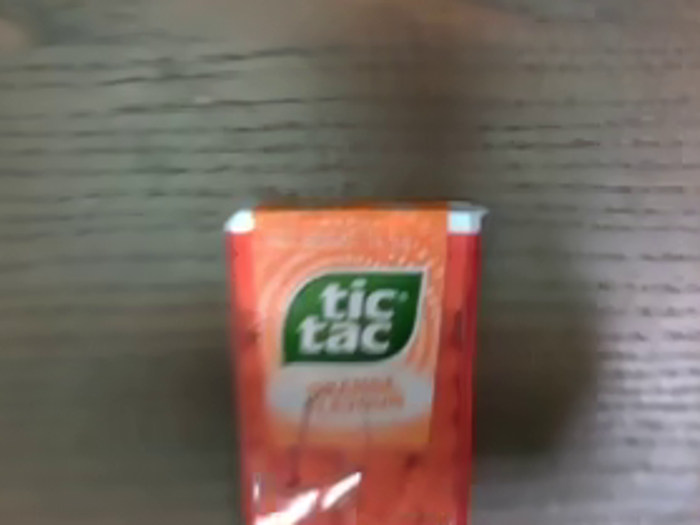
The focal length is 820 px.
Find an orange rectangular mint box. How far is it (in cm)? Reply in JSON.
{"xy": [350, 275], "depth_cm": 12.2}
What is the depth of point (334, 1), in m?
0.129
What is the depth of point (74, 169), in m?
0.132
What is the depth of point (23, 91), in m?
0.129
